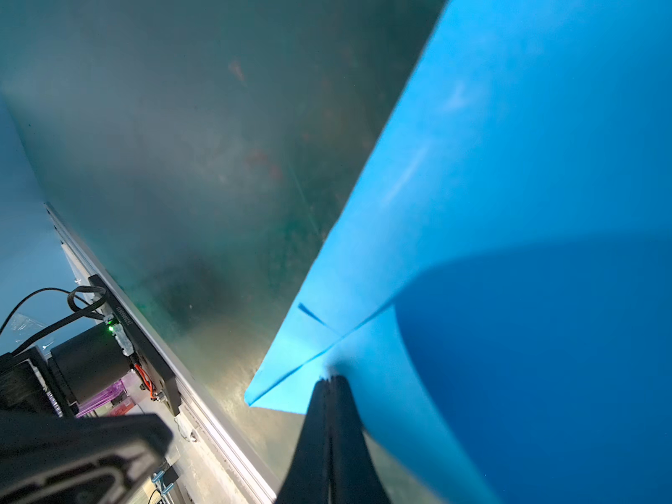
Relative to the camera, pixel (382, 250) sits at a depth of 6.5 centimeters.
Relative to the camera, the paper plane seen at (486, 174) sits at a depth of 4.7 centimeters.
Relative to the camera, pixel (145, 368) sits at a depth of 28.2 centimeters.
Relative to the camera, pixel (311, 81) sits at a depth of 6.0 centimeters.
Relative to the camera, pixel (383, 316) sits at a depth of 7.2 centimeters.
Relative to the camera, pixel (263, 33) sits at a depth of 6.2 centimeters.
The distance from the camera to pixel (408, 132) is 5.2 centimeters.
